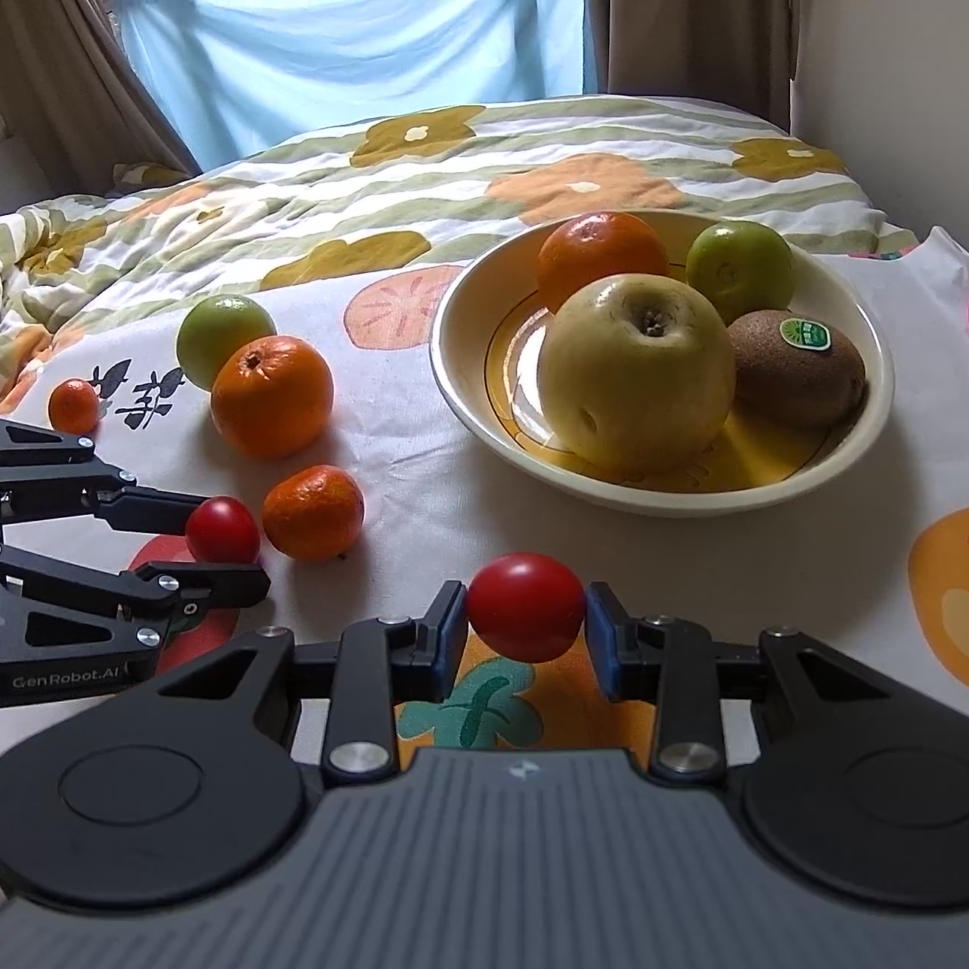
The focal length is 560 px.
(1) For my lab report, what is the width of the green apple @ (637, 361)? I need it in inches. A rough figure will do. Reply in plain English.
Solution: From the image, the width of the green apple @ (637, 361) is estimated at 3 inches.
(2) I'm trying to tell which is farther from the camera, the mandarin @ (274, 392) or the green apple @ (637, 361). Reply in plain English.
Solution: Measured from the camera, the farther of the mandarin @ (274, 392) and the green apple @ (637, 361) is the mandarin.
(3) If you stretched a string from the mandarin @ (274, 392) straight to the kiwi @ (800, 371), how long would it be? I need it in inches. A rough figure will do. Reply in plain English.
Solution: Measured in 3D, the distance from the mandarin @ (274, 392) to the kiwi @ (800, 371) is 8 inches.
